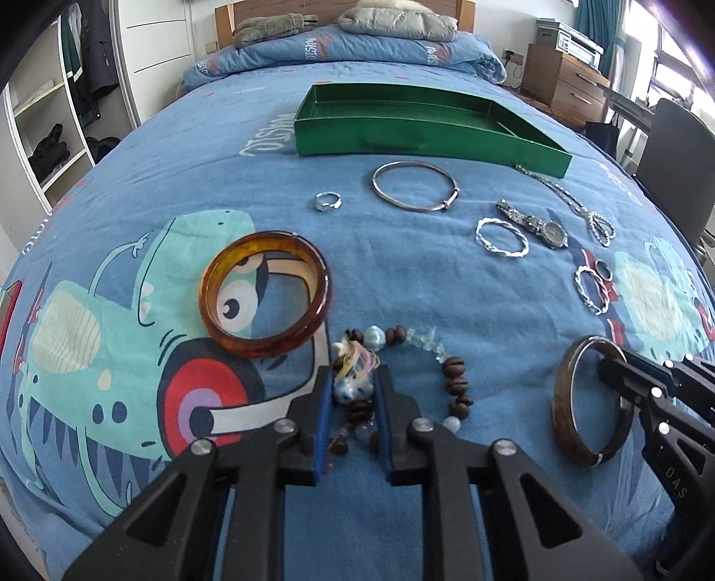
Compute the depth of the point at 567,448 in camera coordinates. about 0.088 meters
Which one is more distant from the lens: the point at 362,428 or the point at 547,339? the point at 547,339
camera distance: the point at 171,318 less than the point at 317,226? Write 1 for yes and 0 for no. 1
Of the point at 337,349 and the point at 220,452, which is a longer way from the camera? the point at 337,349
